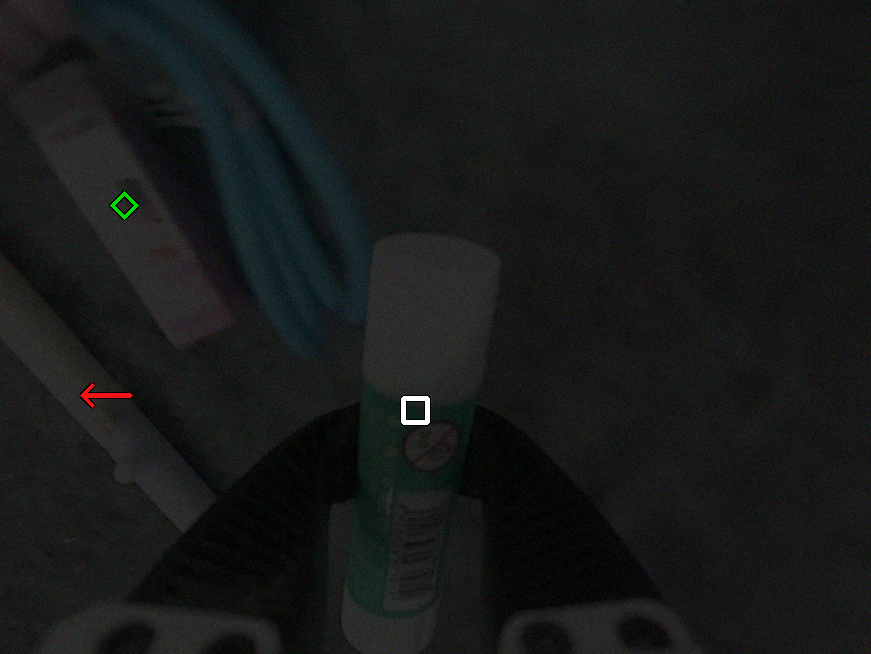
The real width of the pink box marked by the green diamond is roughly 2.1 cm.
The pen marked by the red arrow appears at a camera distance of 15.9 cm.
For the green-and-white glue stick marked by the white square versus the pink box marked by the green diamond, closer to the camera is the green-and-white glue stick.
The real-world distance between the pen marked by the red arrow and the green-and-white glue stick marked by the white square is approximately 10.3 cm.
